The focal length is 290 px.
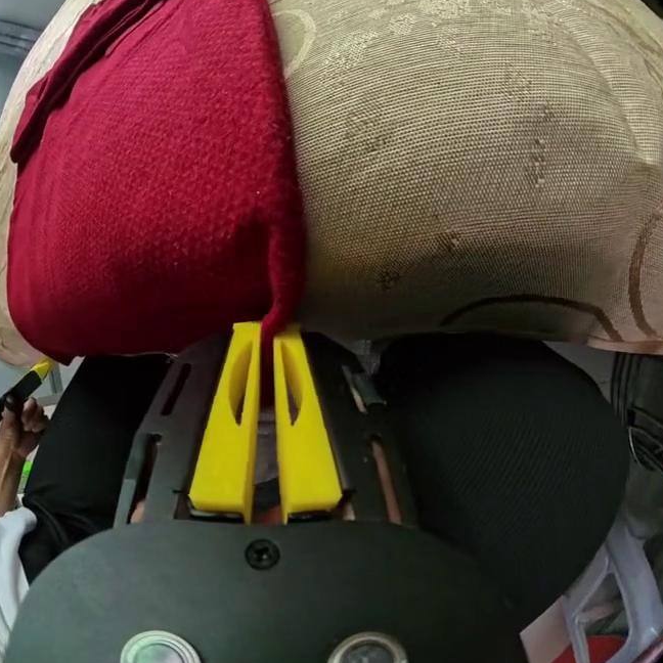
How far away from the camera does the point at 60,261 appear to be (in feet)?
0.618

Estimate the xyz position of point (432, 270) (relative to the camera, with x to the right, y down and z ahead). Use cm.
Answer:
(4.9, -2.9, 13.2)

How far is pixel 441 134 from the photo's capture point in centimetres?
9.7

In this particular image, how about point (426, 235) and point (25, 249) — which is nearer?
point (426, 235)

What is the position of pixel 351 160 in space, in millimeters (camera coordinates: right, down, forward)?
(11, -74, 112)

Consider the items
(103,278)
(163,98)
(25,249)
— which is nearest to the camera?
(163,98)

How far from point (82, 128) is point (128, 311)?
0.719 ft

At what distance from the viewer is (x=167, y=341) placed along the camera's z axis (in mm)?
210

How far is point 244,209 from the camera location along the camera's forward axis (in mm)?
124

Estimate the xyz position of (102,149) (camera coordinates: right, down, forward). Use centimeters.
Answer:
(-17.7, -15.4, 15.4)

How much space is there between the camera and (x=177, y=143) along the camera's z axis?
133 millimetres

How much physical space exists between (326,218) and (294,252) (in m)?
0.022

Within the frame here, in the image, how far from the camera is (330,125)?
4.35 inches

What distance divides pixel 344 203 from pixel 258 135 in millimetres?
52

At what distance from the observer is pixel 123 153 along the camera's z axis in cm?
14.6

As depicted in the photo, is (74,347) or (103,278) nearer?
(103,278)

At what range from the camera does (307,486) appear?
0.206 ft

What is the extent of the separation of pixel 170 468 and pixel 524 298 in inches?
6.56

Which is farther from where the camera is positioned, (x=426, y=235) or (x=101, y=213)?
(x=101, y=213)

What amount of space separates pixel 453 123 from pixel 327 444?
0.125 metres

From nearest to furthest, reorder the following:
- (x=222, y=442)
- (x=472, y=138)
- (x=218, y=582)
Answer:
(x=218, y=582), (x=222, y=442), (x=472, y=138)

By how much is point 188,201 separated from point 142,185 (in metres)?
0.048

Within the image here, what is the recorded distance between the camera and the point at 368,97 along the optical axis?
102 mm
